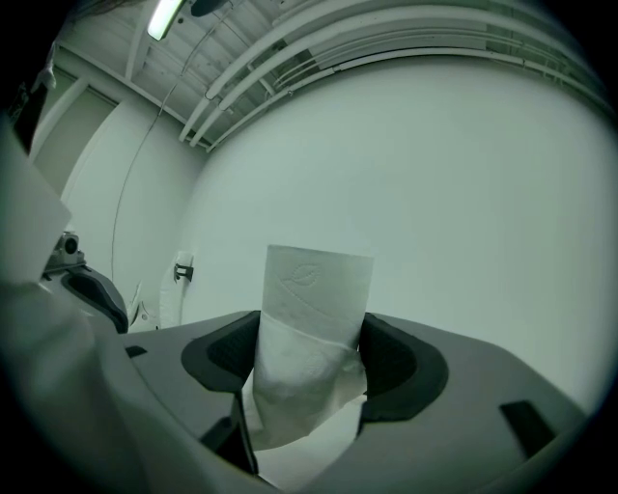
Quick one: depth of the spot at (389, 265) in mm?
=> I'd estimate 312 millimetres.
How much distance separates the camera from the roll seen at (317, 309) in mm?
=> I'd estimate 68 millimetres.
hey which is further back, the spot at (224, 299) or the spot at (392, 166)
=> It's the spot at (224, 299).
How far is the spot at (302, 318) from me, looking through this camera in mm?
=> That's 68 millimetres.
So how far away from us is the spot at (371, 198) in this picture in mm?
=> Maybe 376 millimetres.
